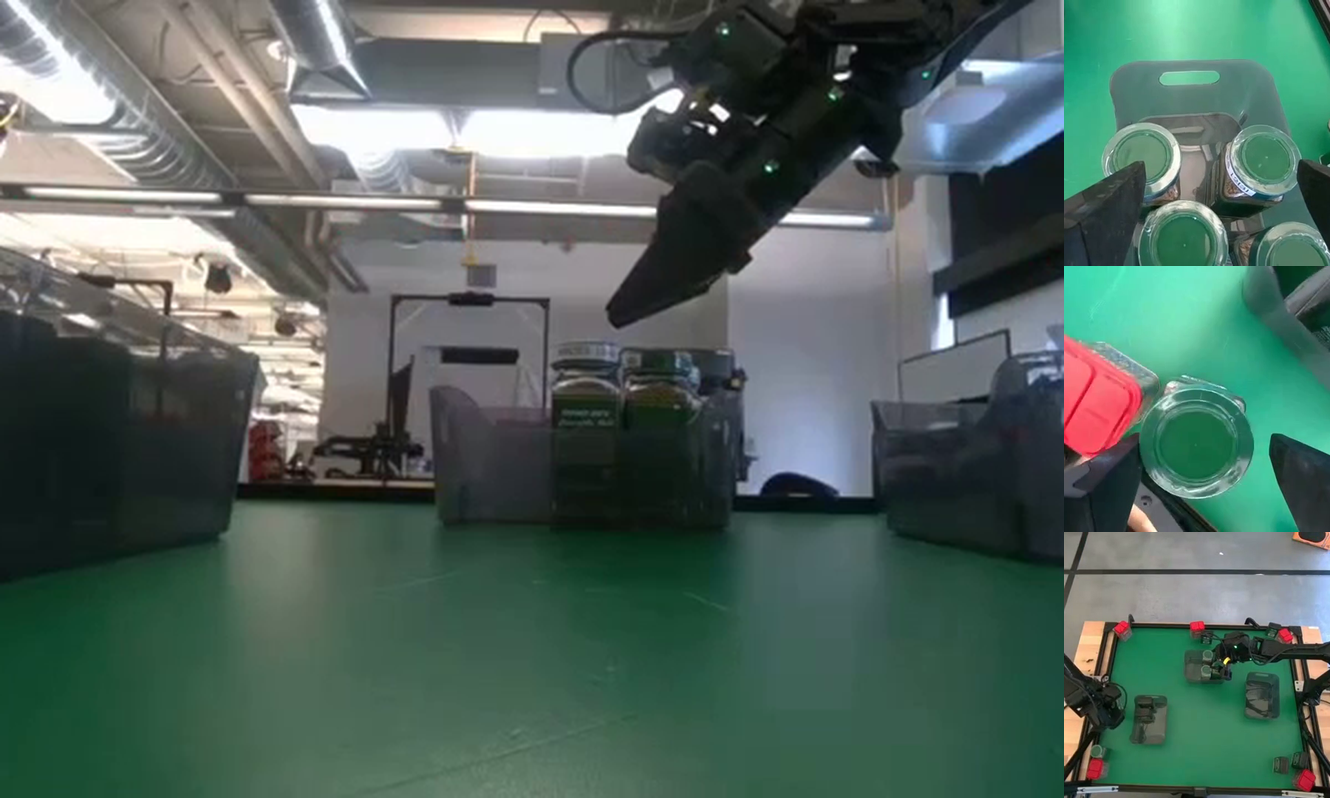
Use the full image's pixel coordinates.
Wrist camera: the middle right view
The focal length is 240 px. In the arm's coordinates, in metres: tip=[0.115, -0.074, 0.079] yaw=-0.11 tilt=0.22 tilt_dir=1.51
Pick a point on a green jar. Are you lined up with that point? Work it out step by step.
Green jar: pixel (1195, 442)
Going straight down, the gripper lands at: (1200, 443)
Offset right in the picture ≈ -0.002 m
Offset up in the picture ≈ 0.004 m
Picture right, in the arm's axes = (cos(yaw), sin(yaw)) = (cos(-0.11), sin(-0.11)) = (0.994, -0.110)
Picture up, in the arm's axes = (-sin(yaw), cos(yaw)) = (0.110, 0.994)
Move = offset right * picture right + offset up * picture up = -0.002 * (0.994, -0.110) + 0.004 * (0.110, 0.994) = (-0.002, 0.004) m
New position = tip + move = (0.115, -0.074) + (-0.002, 0.004) = (0.113, -0.070) m
Distance to move = sqrt((-0.002)^2 + 0.004^2) = 0.004 m
Lined up (within 0.02 m)? 0.004 < 0.02, so yes
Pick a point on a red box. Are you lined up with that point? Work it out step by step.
Red box: pixel (1073, 399)
Going straight down, the gripper lands at: (1200, 443)
Offset right in the picture ≈ -0.062 m
Offset up in the picture ≈ 0.019 m
Picture right, in the arm's axes = (cos(yaw), sin(yaw)) = (cos(-0.11), sin(-0.11)) = (0.994, -0.110)
Picture up, in the arm's axes = (-sin(yaw), cos(yaw)) = (0.110, 0.994)
Move = offset right * picture right + offset up * picture up = -0.062 * (0.994, -0.110) + 0.019 * (0.110, 0.994) = (-0.060, 0.026) m
New position = tip + move = (0.115, -0.074) + (-0.060, 0.026) = (0.055, -0.048) m
Distance to move = sqrt((-0.060)^2 + 0.026^2) = 0.065 m
Lined up (within 0.02 m)? 0.065 >= 0.02, so no
